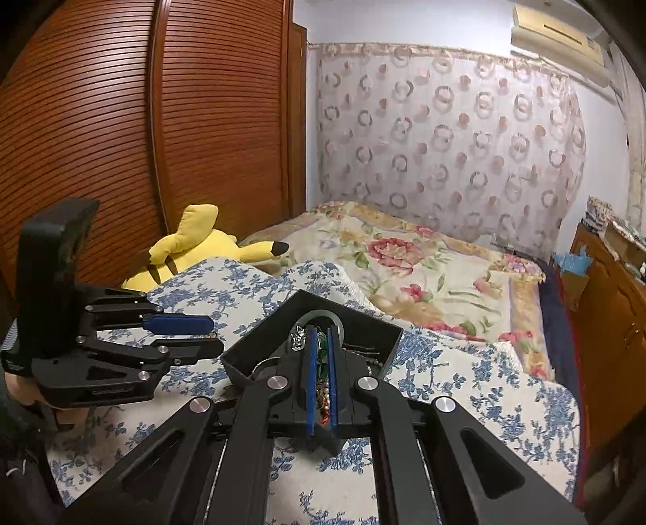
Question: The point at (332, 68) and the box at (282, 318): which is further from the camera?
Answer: the point at (332, 68)

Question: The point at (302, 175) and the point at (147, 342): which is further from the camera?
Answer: the point at (302, 175)

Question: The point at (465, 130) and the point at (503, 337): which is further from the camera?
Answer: the point at (465, 130)

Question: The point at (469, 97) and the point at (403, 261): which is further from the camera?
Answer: the point at (469, 97)

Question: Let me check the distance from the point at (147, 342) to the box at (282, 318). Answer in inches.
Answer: approximately 8.2 in

